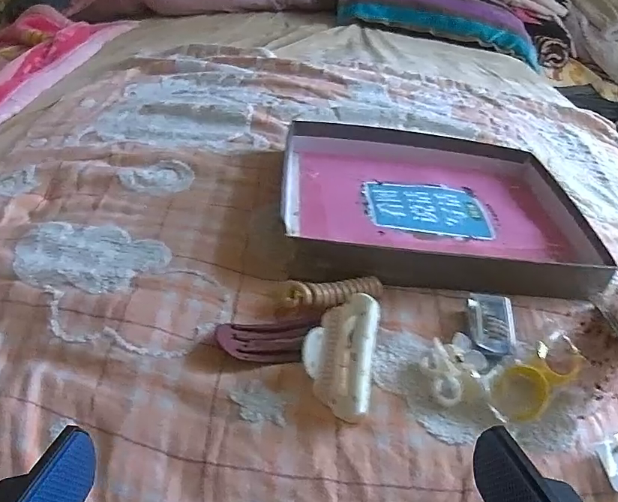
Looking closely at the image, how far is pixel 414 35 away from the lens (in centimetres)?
121.9

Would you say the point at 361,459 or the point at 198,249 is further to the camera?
the point at 198,249

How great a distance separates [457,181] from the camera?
0.50 m

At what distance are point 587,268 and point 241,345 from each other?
29.3 cm

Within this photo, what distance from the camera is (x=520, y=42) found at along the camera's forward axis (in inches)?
47.75

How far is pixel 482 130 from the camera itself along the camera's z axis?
660mm

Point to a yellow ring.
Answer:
(526,395)

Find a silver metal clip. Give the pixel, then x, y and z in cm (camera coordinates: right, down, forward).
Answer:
(492,320), at (13.4, 4.8, 31.5)

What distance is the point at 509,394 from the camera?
273 mm

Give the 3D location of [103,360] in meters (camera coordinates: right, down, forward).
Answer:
(-0.134, 0.069, 0.274)

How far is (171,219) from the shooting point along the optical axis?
39.8cm

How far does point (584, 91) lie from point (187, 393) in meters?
1.88

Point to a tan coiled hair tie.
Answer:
(331, 292)

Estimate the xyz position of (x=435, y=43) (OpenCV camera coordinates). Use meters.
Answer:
(0.354, -0.582, 1.166)

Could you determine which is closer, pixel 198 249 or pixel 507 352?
pixel 507 352

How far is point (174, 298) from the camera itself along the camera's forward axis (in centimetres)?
32.0

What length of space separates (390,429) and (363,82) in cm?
63.0

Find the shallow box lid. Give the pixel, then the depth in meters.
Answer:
(567, 275), 0.350 meters

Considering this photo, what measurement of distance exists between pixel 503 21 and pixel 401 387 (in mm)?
1322

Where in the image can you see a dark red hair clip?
(256, 343)

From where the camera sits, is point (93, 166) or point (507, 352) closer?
point (507, 352)

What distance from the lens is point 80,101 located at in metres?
0.63
